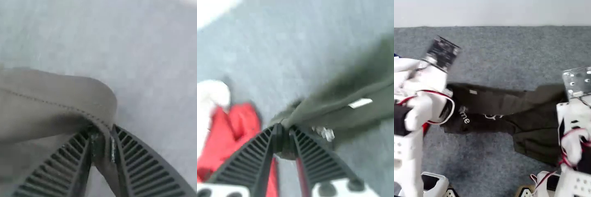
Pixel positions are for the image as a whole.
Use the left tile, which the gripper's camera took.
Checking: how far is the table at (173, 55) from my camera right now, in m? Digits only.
0.413
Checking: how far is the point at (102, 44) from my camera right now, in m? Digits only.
0.381
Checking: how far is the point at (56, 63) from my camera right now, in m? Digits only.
0.347
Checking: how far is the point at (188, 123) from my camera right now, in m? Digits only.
0.367
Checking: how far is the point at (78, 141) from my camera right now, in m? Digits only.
0.122
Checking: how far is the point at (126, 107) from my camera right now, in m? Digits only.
0.351
